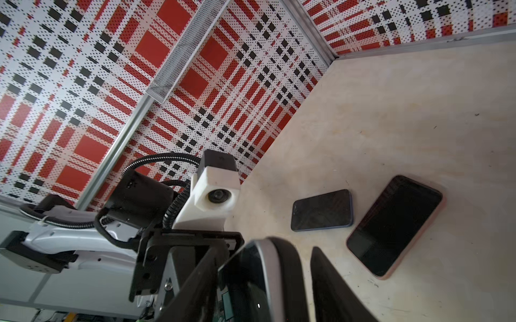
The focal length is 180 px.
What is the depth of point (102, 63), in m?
0.52
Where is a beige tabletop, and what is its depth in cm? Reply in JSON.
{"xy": [418, 97], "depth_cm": 35.7}
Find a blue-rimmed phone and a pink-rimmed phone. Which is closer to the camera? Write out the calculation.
Blue-rimmed phone: pixel (321, 210), depth ≈ 38.7 cm
Pink-rimmed phone: pixel (394, 225), depth ≈ 27.4 cm
Comparison: 27.4 < 38.7
Answer: pink-rimmed phone
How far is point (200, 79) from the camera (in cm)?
61.5
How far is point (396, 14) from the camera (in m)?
0.44
